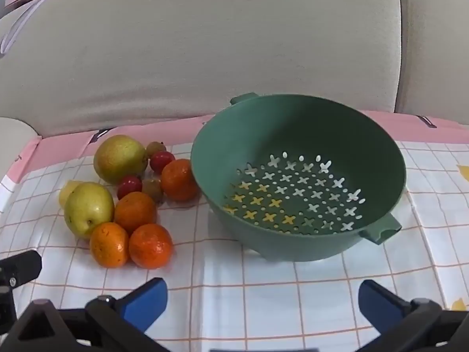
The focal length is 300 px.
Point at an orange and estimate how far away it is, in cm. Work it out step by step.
Location: (149, 242)
Opposite edges: (151, 223), (151, 269)
Span in the image = 269 - 223 = 46 px
True span ≈ 4.2 cm
Depth = focal length · true span / span in the image = 300 · 4.2 / 46 = 27.4 cm
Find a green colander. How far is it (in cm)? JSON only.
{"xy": [301, 176], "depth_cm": 34.8}
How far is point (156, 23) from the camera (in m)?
0.388
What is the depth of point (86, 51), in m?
0.393
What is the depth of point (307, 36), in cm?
41.8
